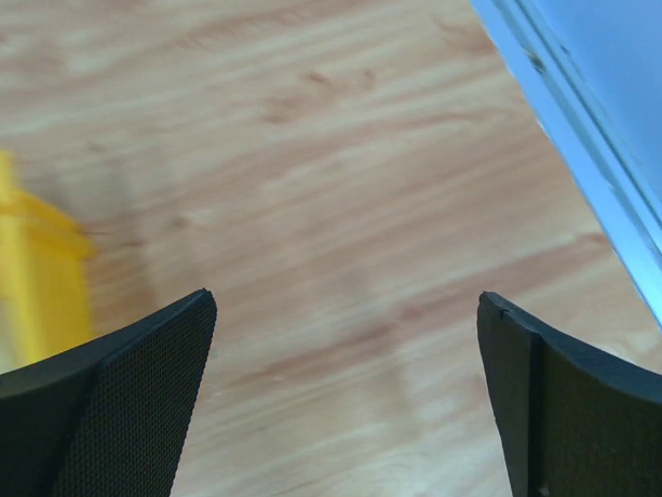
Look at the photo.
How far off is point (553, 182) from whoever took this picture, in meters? 0.314 meters
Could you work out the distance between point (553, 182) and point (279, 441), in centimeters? 24.7 centimeters
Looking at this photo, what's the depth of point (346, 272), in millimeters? 298 millimeters
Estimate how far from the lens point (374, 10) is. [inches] 14.1 inches
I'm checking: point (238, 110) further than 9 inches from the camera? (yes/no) yes
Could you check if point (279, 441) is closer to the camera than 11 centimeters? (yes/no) no
